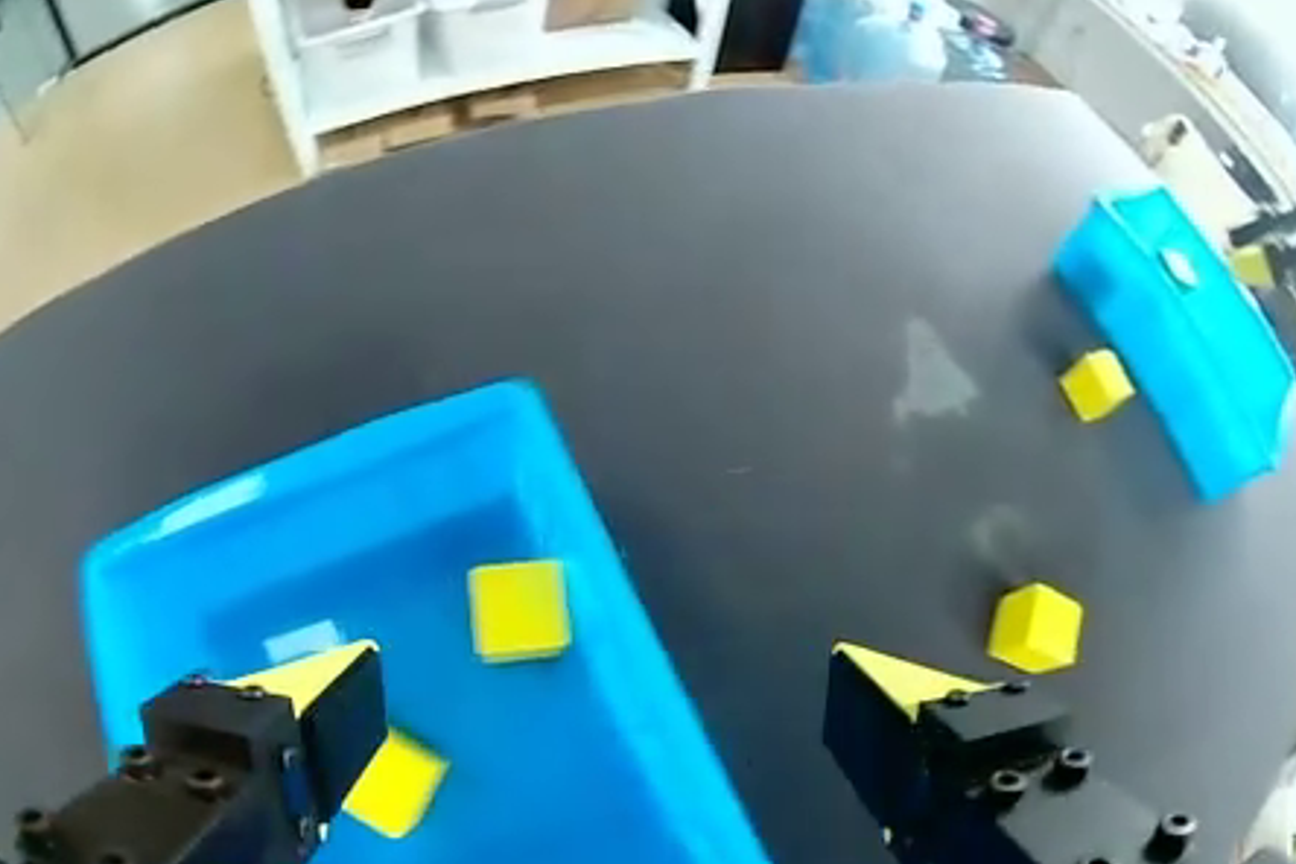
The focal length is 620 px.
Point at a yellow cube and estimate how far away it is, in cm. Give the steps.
Pixel: (521, 605)
Endpoints: (514, 565), (524, 658)
Size in the image = sqrt((524 - 514)^2 + (658 - 565)^2) = 94 px
Physical size: about 3.3 cm
Distance = focal length * physical size / size in the image = 620 * 3.3 / 94 = 21.8 cm
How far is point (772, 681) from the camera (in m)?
0.221
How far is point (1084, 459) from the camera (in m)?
0.281
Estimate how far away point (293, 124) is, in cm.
119.0
